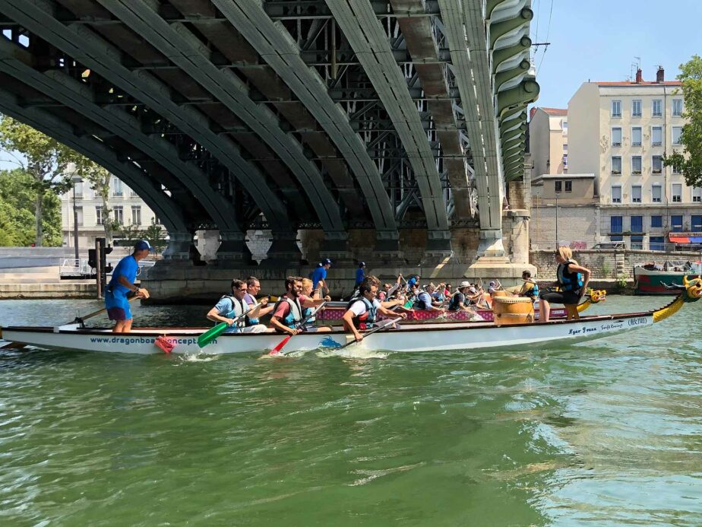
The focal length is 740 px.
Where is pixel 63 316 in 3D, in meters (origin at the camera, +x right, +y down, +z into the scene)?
(-9.77, 1.81, 25.10)

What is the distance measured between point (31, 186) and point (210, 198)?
74.5 ft

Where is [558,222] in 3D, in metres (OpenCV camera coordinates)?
(16.37, -3.24, 58.96)

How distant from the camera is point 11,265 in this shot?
144 feet

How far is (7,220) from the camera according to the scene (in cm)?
7364

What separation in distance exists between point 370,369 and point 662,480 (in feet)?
20.5

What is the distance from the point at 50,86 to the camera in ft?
60.3

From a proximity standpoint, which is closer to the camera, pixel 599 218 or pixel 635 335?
pixel 635 335

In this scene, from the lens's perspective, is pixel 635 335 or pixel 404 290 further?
pixel 404 290

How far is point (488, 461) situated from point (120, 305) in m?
7.97

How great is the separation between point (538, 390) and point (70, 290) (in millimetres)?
28288

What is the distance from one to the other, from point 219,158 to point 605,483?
65.7ft

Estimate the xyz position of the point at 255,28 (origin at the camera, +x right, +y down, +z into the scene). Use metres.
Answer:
(-1.87, -4.61, 14.56)

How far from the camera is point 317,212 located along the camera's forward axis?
29499 millimetres

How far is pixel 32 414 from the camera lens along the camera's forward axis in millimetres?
9248

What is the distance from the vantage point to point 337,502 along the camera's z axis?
603 centimetres

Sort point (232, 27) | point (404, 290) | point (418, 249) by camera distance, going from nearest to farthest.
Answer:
point (232, 27)
point (404, 290)
point (418, 249)

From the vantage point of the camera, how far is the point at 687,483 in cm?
640

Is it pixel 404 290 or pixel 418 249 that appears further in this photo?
pixel 418 249

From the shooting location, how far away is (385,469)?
6.83 meters

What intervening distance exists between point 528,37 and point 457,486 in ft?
43.8

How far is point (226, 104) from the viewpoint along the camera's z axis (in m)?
19.0

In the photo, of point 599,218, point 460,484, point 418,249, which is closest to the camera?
point 460,484
